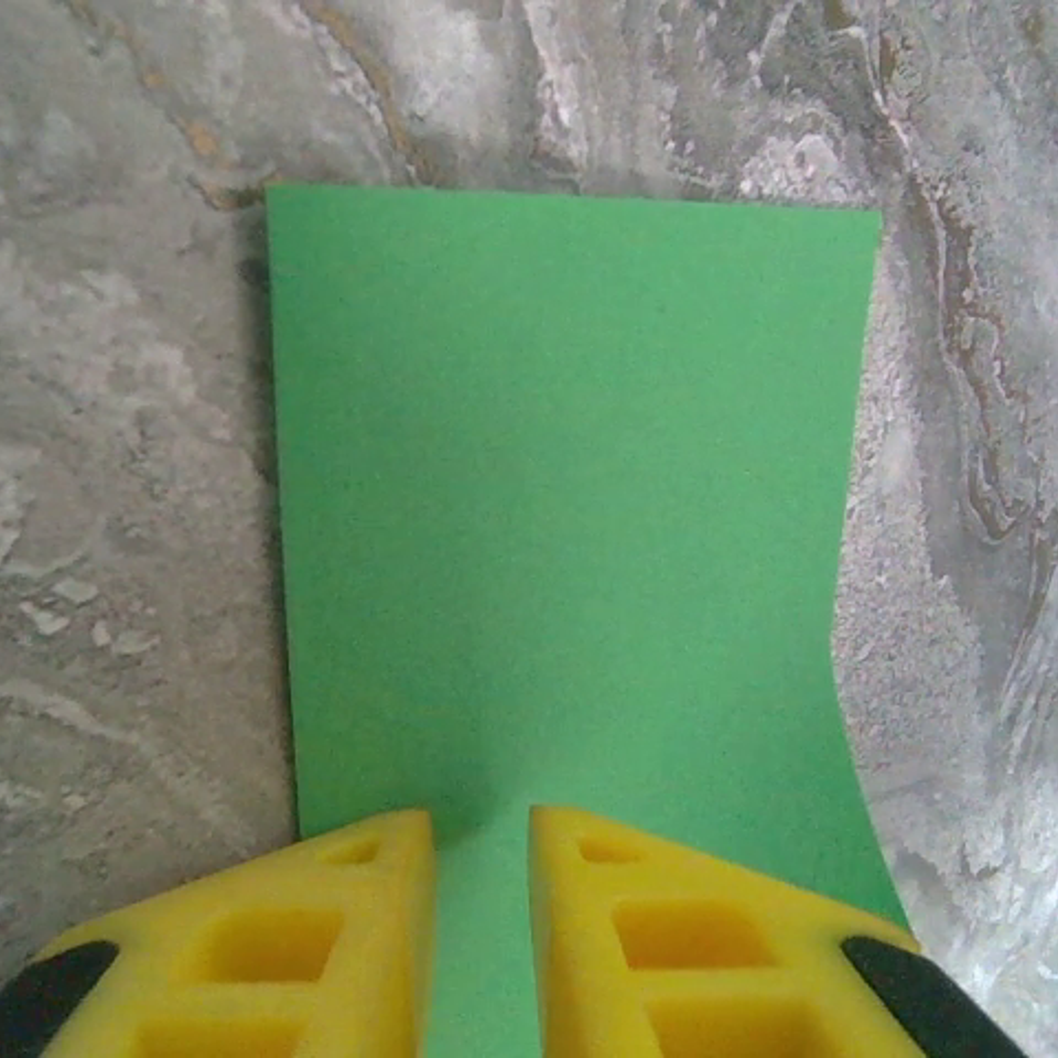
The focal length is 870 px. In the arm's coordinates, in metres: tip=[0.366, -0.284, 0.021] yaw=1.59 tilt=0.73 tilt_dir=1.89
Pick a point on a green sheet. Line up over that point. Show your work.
Green sheet: at (565, 413)
Going straight down, the gripper lands at: (451, 840)
Error right in the image ≈ 0.013 m
Error up in the image ≈ 0.047 m
Image right, in the arm's axes = (cos(yaw), sin(yaw)) = (cos(1.59), sin(1.59)) = (-0.019, 1.000)
Image up, in the arm's axes = (-sin(yaw), cos(yaw)) = (-1.000, -0.019)
Move = error right × image right + error up × image up = 0.013 × (-0.019, 1.000) + 0.047 × (-1.000, -0.019) = (-0.047, 0.012) m
New position = tip + move = (0.366, -0.284) + (-0.047, 0.012) = (0.319, -0.272) m
Distance to move = √((-0.047)² + 0.012²) = 0.049 m
Lined up already (within 0.02 m)? 0.049 ≥ 0.02, so no
